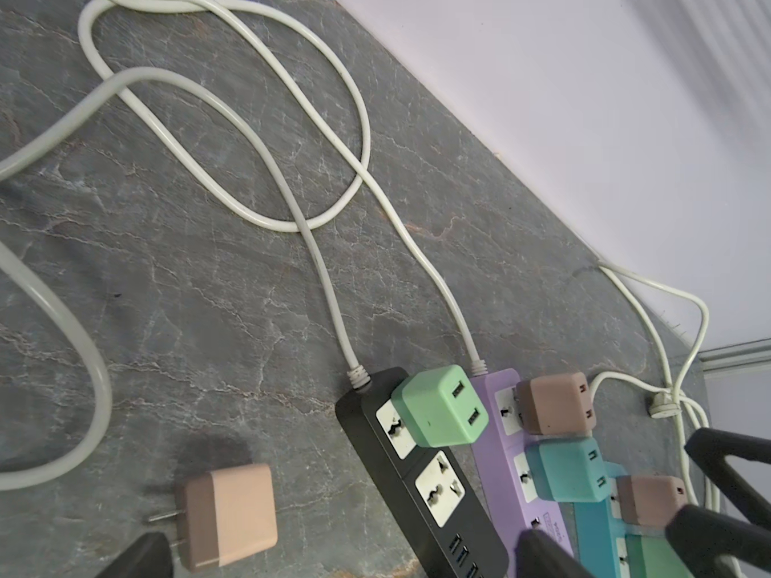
[request] If the arm on the image's right takes whichever of the two is further right, which does it take, the black power strip or the beige plug?
[reply] the black power strip
[request] If I nudge the beige plug away from the black power strip, which way does it travel in the photo, right or left?
[reply] left
